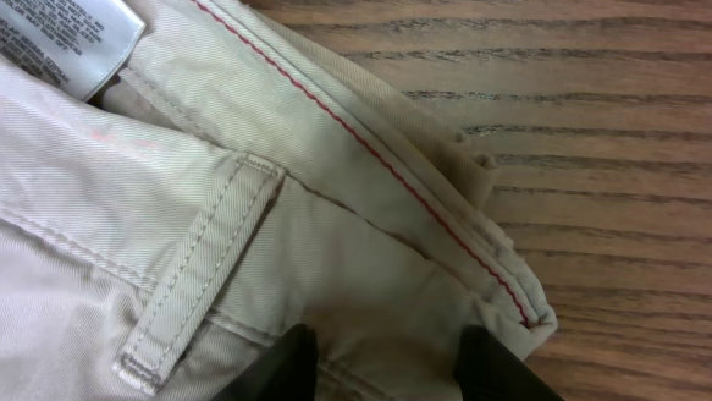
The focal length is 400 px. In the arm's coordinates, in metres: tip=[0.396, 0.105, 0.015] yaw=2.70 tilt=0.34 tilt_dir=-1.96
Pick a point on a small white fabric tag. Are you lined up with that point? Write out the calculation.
Small white fabric tag: pixel (55, 27)
Spot straight below the gripper: (387, 321)
Gap right in the picture ≈ -0.097 m
Gap up in the picture ≈ 0.083 m
Picture right, in the arm's axes = (cos(yaw), sin(yaw)) = (cos(2.70), sin(2.70)) = (-0.904, 0.427)
Picture up, in the arm's axes = (-sin(yaw), cos(yaw)) = (-0.427, -0.904)
Move = gap right * picture right + gap up * picture up = -0.097 * (-0.904, 0.427) + 0.083 * (-0.427, -0.904) = (0.052, -0.116) m
Target = tip + move = (0.396, 0.105) + (0.052, -0.116) = (0.448, -0.011) m
Length of the move = sqrt(0.052^2 + (-0.116)^2) = 0.127 m
Lined up (within 0.02 m)? 0.127 >= 0.02, so no
